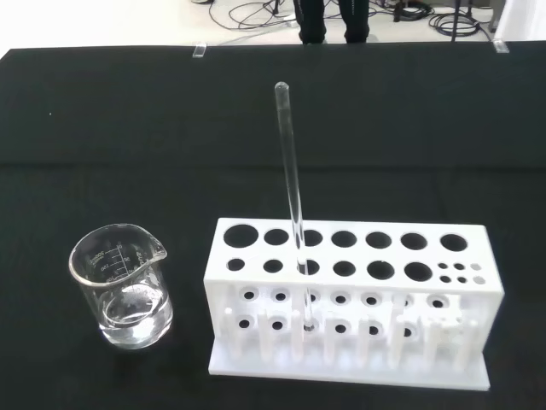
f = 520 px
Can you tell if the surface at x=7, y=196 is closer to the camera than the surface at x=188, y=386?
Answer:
no
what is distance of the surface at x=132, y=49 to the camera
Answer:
~91.7 centimeters
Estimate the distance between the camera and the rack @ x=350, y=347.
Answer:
~45.0 centimeters
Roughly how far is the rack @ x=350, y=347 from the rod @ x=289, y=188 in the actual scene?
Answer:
~16.9 centimeters
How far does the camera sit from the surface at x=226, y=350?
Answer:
~45.3 centimeters
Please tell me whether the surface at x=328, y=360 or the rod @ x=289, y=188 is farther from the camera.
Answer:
the surface at x=328, y=360
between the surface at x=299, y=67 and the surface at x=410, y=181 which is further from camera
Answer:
the surface at x=299, y=67
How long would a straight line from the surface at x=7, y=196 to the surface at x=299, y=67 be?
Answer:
~46.6 centimeters
